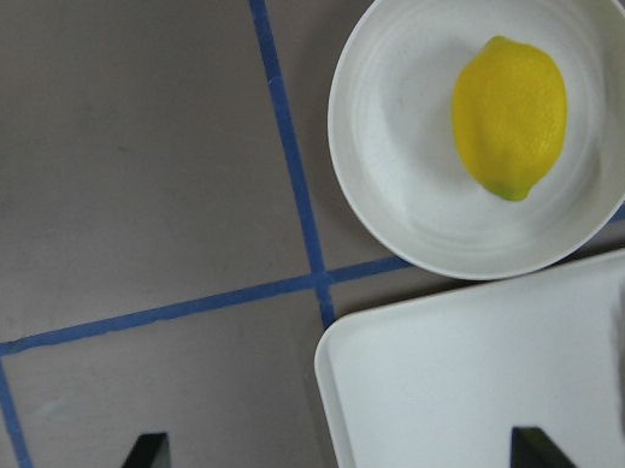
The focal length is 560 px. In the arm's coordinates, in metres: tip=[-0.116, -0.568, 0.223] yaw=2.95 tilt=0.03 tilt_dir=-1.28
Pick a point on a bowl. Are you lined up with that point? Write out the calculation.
Bowl: pixel (406, 183)
Going straight down, the gripper lands at: (317, 296)
Offset right in the picture ≈ 0.060 m
Offset up in the picture ≈ 0.076 m
Picture right, in the arm's axes = (cos(yaw), sin(yaw)) = (cos(2.95), sin(2.95)) = (-0.982, 0.190)
Picture up, in the arm's axes = (-sin(yaw), cos(yaw)) = (-0.190, -0.982)
Move = offset right · picture right + offset up · picture up = 0.060 · (-0.982, 0.190) + 0.076 · (-0.190, -0.982) = (-0.073, -0.063) m
Target = tip + move = (-0.116, -0.568) + (-0.073, -0.063) = (-0.189, -0.631) m
Distance to move = √((-0.073)² + (-0.063)²) = 0.096 m
Lined up (within 0.02 m)? 0.096 ≥ 0.02, so no
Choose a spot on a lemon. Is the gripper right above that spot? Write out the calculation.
Lemon: pixel (511, 89)
Going straight down, the gripper lands at: (317, 296)
Offset right in the picture ≈ 0.105 m
Offset up in the picture ≈ 0.124 m
Picture right, in the arm's axes = (cos(yaw), sin(yaw)) = (cos(2.95), sin(2.95)) = (-0.982, 0.190)
Picture up, in the arm's axes = (-sin(yaw), cos(yaw)) = (-0.190, -0.982)
Move = offset right · picture right + offset up · picture up = 0.105 · (-0.982, 0.190) + 0.124 · (-0.190, -0.982) = (-0.127, -0.102) m
Target = tip + move = (-0.116, -0.568) + (-0.127, -0.102) = (-0.243, -0.670) m
Distance to move = √((-0.127)² + (-0.102)²) = 0.163 m
Lined up (within 0.02 m)? 0.163 ≥ 0.02, so no
